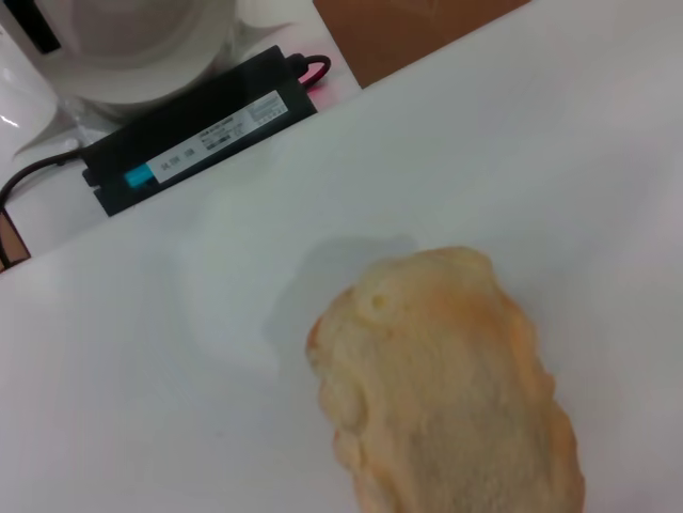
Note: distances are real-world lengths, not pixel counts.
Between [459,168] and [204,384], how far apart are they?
0.105 m

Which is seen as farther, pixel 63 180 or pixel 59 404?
pixel 63 180

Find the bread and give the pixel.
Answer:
(448, 395)

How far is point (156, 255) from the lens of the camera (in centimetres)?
19.6

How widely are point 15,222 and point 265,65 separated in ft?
1.001

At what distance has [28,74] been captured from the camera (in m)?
0.673

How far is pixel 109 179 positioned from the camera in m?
0.621

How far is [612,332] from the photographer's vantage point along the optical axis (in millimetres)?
212

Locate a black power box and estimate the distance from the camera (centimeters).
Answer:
(197, 128), 62.9 centimeters

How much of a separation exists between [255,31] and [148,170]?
19.8 cm

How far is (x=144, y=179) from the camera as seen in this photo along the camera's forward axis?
0.621m

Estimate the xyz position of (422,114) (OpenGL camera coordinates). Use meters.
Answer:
(0.024, 0.047, -0.213)

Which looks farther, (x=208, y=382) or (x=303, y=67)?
(x=303, y=67)

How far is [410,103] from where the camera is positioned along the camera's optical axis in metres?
0.213

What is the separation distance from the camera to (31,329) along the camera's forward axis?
18.9 cm

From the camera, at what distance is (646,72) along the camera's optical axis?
0.227 m

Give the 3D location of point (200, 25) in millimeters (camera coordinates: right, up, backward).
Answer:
(-132, 207, -580)

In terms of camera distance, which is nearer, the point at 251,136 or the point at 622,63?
the point at 622,63

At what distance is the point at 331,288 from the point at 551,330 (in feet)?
0.238
